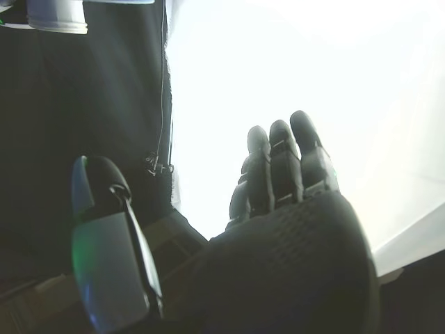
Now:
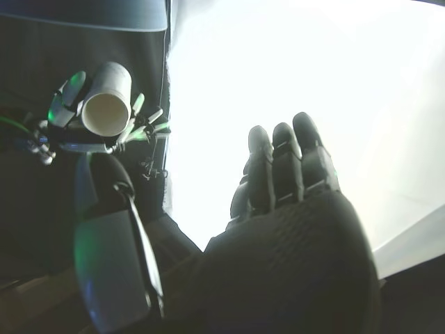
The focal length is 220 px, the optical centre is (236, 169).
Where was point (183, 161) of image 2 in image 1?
[188, 155]
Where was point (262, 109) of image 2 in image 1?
[267, 93]
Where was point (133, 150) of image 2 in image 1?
[137, 145]
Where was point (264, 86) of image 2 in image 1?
[268, 68]
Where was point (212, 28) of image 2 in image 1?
[210, 10]
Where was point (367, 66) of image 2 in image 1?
[381, 34]
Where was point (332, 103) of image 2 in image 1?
[342, 79]
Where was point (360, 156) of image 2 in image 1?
[376, 136]
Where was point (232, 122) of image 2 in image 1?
[236, 109]
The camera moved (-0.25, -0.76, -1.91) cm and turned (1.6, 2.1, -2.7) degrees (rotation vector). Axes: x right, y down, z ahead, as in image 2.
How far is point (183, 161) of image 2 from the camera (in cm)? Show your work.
Match in image 1: (188, 155)
Lens distortion: small
Without the rotation = (188, 155) rotated by (-1.6, -2.1, 2.7) degrees = (180, 159)
Parallax in x = 180 − 183 = -3 px, too small to triangulate
Estimated depth ≈ 65.4 cm
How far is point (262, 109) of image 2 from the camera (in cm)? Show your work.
Match in image 1: (267, 93)
Lens distortion: small
Without the rotation = (267, 93) rotated by (-1.6, -2.1, 2.7) degrees = (262, 101)
Parallax in y = 101 − 109 = -8 px, too small to triangulate
Estimated depth ≈ 37.9 cm
